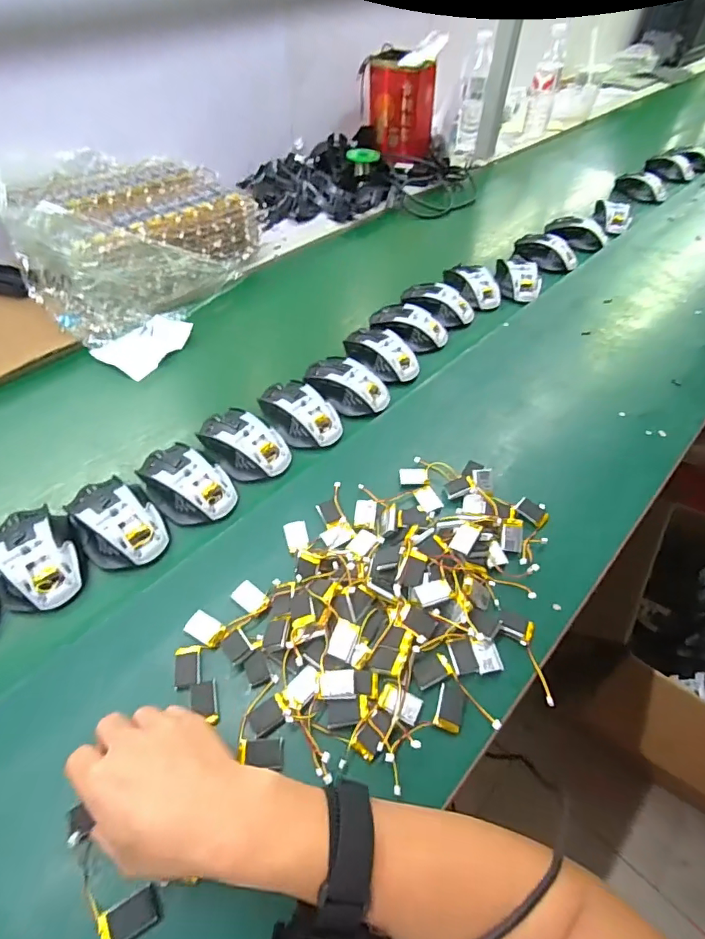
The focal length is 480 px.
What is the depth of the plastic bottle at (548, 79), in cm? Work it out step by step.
Edges: (562, 19), (529, 139)
Physical size ≈ 32.0 cm
Size in the image = √((562 - 529)² + (139 - 19)²) = 124 px
Distance = focal length × physical size / size in the image = 480 × 32.0 / 124 = 123.9 cm
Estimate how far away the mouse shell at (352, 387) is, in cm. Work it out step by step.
Edges: (320, 360), (377, 415)
Physical size ≈ 10.1 cm
Size in the image = √((377 - 320)² + (415 - 360)²) = 79 px
Distance = focal length × physical size / size in the image = 480 × 10.1 / 79 = 61.4 cm
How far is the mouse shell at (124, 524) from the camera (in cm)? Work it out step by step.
Edges: (100, 482), (138, 568)
Physical size ≈ 9.3 cm
Size in the image = √((138 - 100)² + (568 - 482)²) = 94 px
Distance = focal length × physical size / size in the image = 480 × 9.3 / 94 = 47.5 cm
